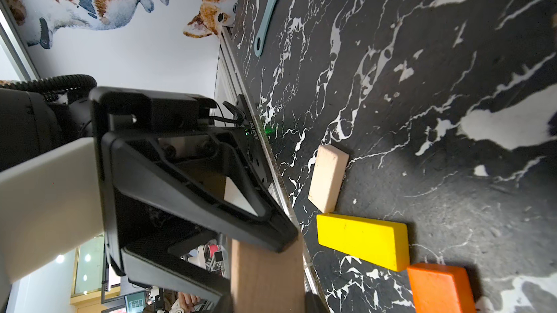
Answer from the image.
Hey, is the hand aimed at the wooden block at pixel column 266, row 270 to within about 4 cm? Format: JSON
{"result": true}

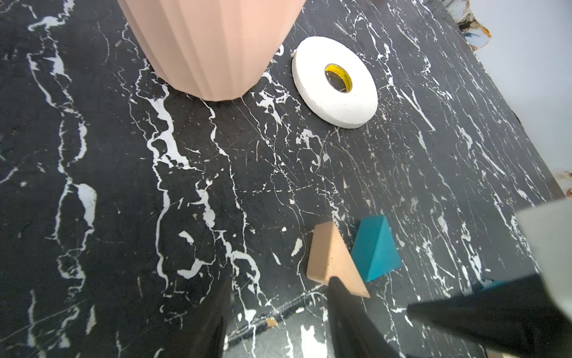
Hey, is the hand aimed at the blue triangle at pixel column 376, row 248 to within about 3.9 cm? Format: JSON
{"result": false}

